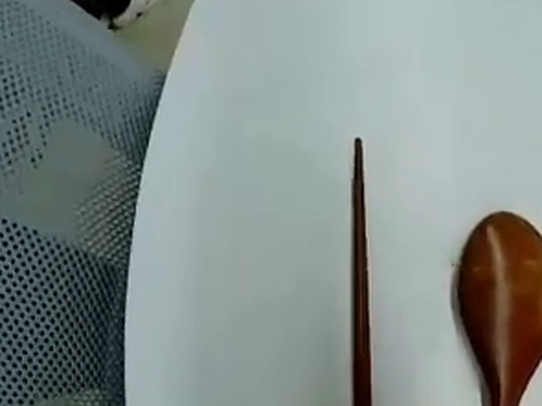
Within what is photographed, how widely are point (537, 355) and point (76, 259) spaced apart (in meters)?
0.197

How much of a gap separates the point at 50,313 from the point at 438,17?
0.245 m

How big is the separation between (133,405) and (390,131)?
0.155 meters

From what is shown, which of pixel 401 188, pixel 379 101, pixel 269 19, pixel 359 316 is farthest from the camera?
pixel 269 19

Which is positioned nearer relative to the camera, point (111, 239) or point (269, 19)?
point (111, 239)

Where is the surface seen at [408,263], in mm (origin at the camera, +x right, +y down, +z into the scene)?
(50, 21, 133)

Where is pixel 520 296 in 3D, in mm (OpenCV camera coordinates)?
(84, 29, 109)

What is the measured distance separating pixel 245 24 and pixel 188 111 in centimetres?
6.8

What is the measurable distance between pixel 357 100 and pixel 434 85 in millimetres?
38

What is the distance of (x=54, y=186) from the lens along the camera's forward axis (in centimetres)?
16.3

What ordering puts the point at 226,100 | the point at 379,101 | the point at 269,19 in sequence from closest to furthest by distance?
the point at 379,101 < the point at 226,100 < the point at 269,19

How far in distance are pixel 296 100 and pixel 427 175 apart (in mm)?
70

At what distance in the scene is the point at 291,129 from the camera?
0.171 meters

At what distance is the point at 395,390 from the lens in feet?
0.376

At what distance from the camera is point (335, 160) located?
0.521ft

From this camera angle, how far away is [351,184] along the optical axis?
5.99 inches

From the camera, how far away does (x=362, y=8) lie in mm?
202

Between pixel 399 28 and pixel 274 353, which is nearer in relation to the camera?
pixel 274 353

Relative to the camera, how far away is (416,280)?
0.130 meters

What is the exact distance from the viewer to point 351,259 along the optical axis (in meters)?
0.139

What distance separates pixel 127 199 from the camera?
0.639ft

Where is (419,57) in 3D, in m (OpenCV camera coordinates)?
(0.069, -0.076, 0.176)

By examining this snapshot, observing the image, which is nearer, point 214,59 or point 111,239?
point 111,239
